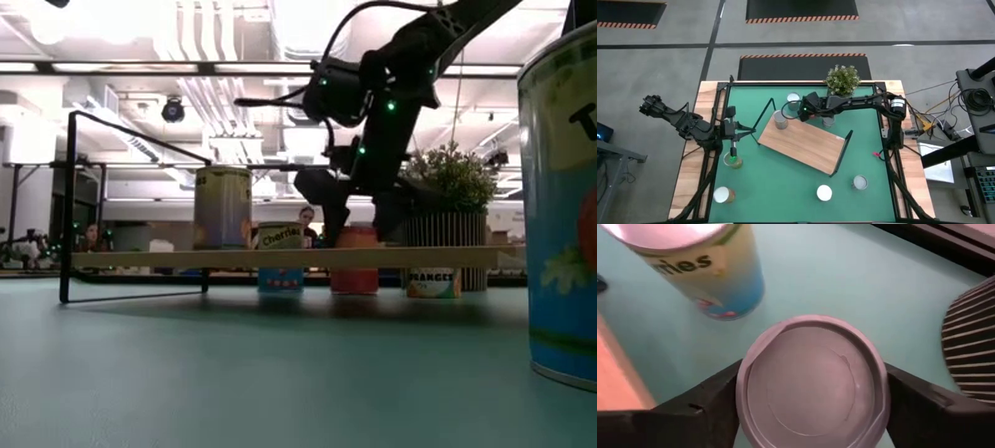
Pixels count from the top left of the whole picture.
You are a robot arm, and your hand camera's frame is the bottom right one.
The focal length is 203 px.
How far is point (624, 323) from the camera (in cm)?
17.7
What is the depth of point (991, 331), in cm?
13.6
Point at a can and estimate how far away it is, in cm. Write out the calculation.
Location: (811, 382)
Opposite edges: (737, 381), (887, 381)
Size in the image = 887 - 737 = 150 px
Real size ≈ 6.4 cm
Distance from the camera = focal length × real size / size in the image = 203 × 6.4 / 150 = 8.7 cm
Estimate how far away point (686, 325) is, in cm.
17.9
